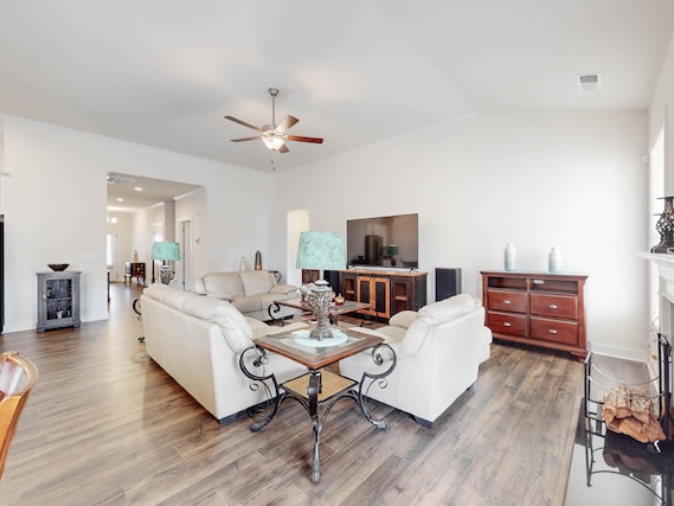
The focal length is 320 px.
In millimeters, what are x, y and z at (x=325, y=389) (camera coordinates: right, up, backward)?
(-76, -944, -2218)

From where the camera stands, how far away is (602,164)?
3582mm

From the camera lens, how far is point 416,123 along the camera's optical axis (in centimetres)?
494

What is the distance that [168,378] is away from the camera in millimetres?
3153

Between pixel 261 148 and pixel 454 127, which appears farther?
pixel 261 148

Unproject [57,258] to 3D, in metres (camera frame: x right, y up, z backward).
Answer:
(-4.52, -0.10, -5.38)

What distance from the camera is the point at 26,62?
136 inches

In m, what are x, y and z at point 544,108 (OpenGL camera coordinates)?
(2.58, 1.79, -3.87)

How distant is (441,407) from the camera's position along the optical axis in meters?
2.30

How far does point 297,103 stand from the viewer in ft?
13.9

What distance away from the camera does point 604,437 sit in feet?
6.40

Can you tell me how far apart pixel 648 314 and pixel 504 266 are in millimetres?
1539

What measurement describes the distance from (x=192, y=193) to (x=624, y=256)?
824 cm

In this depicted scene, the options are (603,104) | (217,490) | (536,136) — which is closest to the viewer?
(217,490)

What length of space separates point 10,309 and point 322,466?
5.73 metres

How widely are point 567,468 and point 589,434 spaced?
15.4 inches

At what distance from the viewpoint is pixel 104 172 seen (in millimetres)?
5767

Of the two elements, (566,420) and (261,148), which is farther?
(261,148)

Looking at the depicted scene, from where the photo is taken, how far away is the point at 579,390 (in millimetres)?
2733

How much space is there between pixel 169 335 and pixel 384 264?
3.44m

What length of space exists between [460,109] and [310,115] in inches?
83.1

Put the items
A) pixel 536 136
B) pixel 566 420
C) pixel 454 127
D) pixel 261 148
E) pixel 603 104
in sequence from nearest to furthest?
pixel 566 420 < pixel 603 104 < pixel 536 136 < pixel 454 127 < pixel 261 148

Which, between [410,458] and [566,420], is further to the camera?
[566,420]
